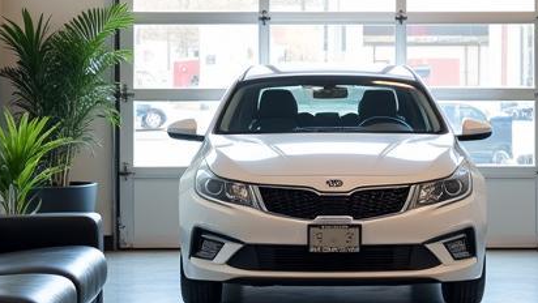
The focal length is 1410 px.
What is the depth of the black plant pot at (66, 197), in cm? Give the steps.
Opposite edges: (37, 197), (98, 197)
Actual size ~ 38.5 cm
Apparent size = 98 - 37 = 61 px
Distance = focal length * actual size / apparent size = 1410 * 38.5 / 61 = 889.9 cm
